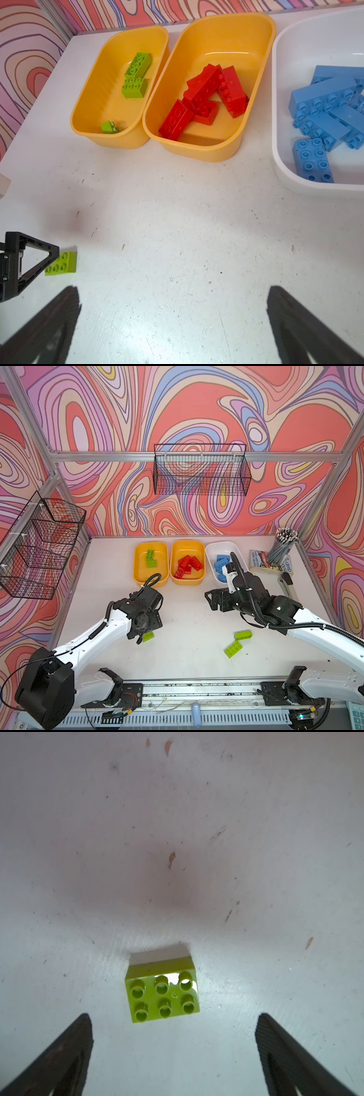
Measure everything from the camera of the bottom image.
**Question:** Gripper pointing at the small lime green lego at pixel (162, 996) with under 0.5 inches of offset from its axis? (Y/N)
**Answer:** N

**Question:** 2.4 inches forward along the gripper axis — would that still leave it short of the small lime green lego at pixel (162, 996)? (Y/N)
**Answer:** N

